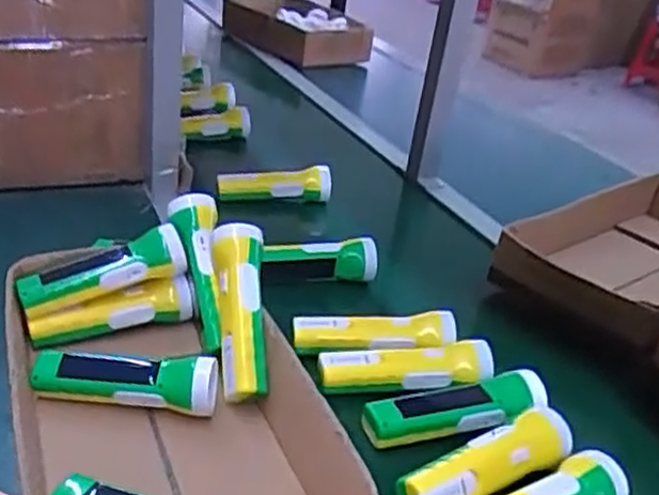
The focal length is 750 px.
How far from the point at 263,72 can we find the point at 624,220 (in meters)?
1.106

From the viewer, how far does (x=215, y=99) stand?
143.8cm

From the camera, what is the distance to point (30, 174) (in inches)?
40.87

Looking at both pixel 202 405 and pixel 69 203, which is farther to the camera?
pixel 69 203

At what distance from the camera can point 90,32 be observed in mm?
988

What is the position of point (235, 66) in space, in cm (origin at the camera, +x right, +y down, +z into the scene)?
(-27.2, -51.1, 217.3)

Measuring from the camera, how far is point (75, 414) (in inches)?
26.04

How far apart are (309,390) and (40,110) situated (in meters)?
0.635

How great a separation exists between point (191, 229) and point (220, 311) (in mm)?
95

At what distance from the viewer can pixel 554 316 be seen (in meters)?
0.898

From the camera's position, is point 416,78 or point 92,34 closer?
point 92,34

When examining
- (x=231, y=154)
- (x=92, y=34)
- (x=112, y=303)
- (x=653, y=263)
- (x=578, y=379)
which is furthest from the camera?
(x=231, y=154)

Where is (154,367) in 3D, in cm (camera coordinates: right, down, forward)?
(-16.3, 11.1, 67.9)

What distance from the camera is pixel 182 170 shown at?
43.51 inches

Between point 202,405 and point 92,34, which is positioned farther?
point 92,34

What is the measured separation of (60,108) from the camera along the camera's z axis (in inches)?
40.62

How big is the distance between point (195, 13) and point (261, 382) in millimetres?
1918

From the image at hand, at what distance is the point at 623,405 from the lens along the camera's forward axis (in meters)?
0.826

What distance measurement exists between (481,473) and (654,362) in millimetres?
267

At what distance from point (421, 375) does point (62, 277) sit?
367 mm

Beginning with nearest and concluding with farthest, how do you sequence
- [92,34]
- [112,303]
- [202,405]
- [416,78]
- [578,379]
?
1. [202,405]
2. [112,303]
3. [578,379]
4. [92,34]
5. [416,78]

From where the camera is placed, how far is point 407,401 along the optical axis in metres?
0.701

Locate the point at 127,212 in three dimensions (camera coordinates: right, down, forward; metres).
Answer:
(-0.296, -0.052, 1.080)
